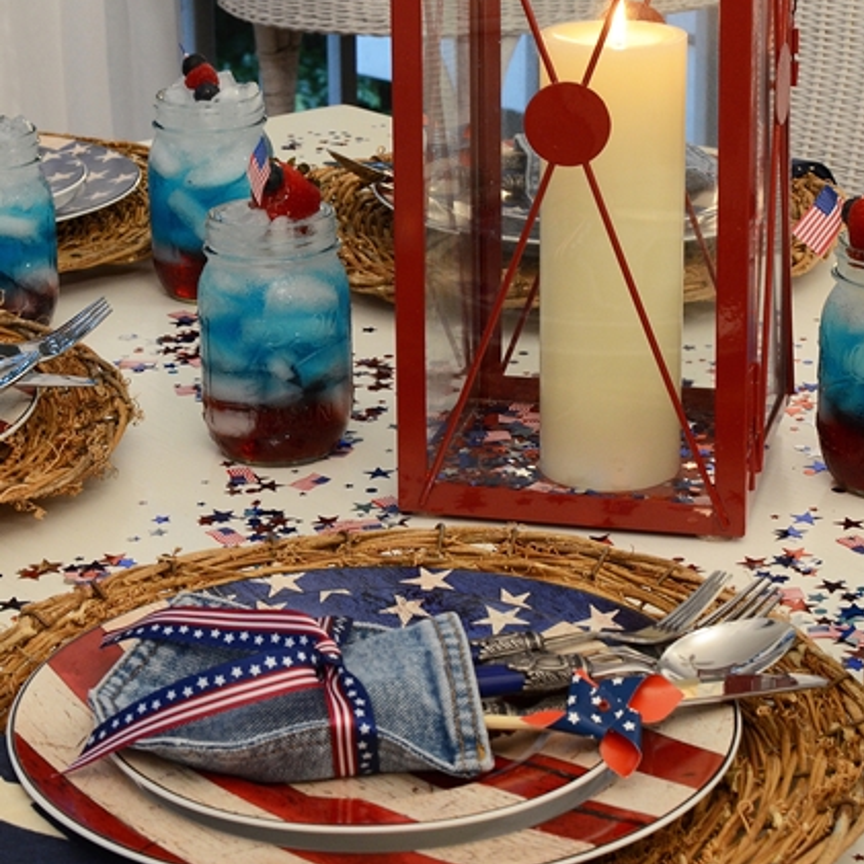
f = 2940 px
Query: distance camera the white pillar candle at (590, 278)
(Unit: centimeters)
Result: 144.2 centimeters, roughly.
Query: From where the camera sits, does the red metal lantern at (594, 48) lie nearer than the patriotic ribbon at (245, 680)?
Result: no
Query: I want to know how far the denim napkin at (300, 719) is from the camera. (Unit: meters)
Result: It's about 1.171 meters away.
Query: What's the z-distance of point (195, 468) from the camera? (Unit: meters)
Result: It's about 1.516 meters away.
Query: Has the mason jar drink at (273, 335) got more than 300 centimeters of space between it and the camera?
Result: no
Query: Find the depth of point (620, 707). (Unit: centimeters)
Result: That's 118.3 centimeters.
